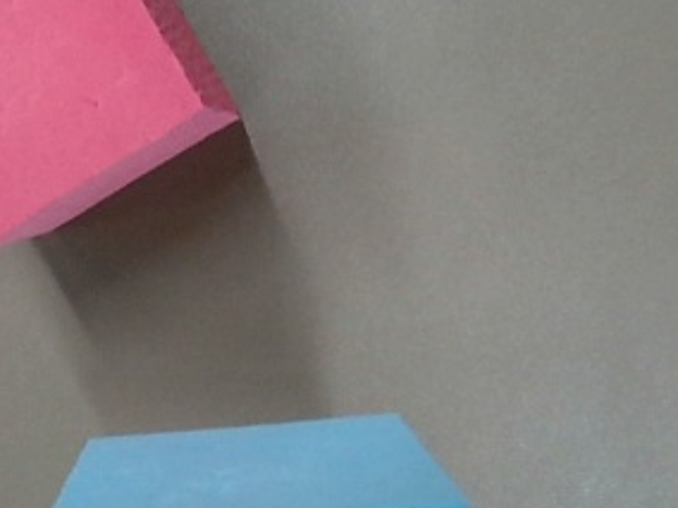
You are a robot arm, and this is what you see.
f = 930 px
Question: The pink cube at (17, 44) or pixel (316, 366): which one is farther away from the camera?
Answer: pixel (316, 366)

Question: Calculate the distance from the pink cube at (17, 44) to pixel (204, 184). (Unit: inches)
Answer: 2.8

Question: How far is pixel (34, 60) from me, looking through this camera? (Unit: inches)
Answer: 7.5

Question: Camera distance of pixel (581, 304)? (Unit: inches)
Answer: 9.9

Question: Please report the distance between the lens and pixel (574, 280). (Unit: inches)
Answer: 9.9

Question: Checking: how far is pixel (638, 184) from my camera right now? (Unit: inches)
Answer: 9.8

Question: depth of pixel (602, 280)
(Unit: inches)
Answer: 9.9

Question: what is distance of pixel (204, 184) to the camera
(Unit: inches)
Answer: 9.9

